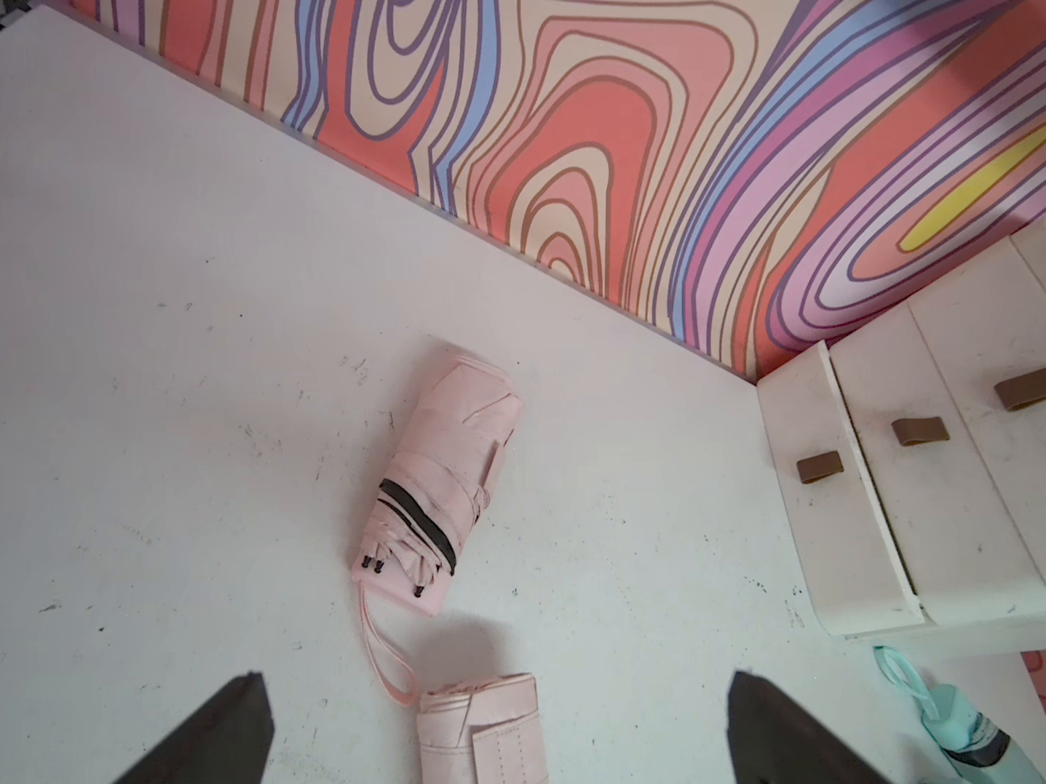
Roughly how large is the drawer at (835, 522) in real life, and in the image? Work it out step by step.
Actual span: about 25.8 cm
Opposite edges: (780, 368), (875, 630)
Apparent span = sqrt((875 - 780)^2 + (630 - 368)^2) = 279 px
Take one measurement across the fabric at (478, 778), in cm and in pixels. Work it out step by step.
Actual span: about 6.2 cm
Opposite edges: (422, 783), (548, 772)
Apparent span = sqrt((548 - 422)^2 + (783 - 772)^2) = 126 px
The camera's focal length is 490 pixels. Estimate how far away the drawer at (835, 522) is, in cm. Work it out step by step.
Distance = focal length * actual span / apparent span = 490 * 25.8 / 279 = 45.3 cm
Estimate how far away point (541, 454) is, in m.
0.379
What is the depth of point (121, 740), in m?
0.206
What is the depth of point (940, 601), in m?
0.378
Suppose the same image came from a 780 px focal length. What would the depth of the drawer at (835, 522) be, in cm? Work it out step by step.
Distance = focal length * actual span / apparent span = 780 * 25.8 / 279 = 72.1 cm
